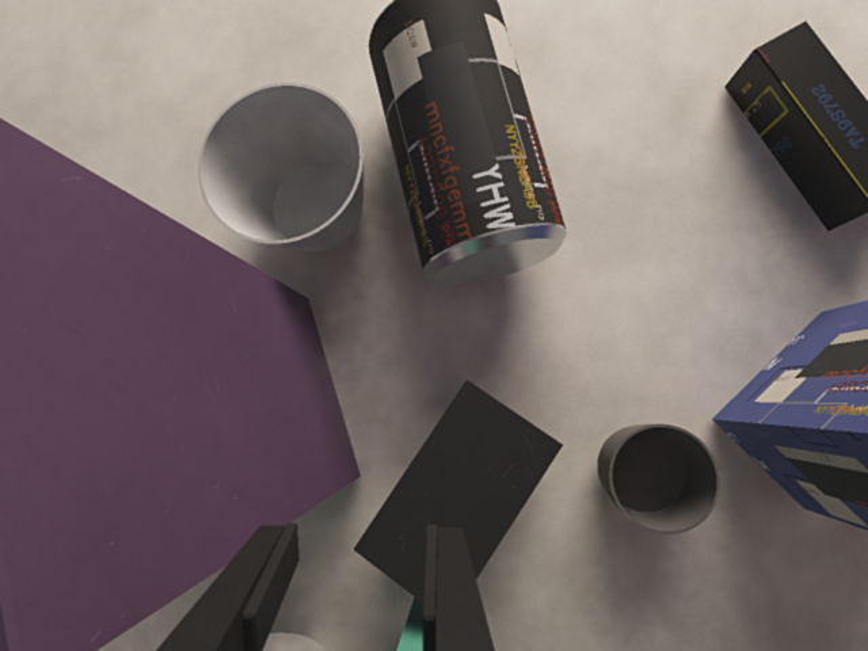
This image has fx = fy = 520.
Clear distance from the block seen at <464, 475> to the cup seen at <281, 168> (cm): 8.8
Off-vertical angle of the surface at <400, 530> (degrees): 90
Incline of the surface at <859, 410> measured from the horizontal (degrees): 90
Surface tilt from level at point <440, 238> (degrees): 42
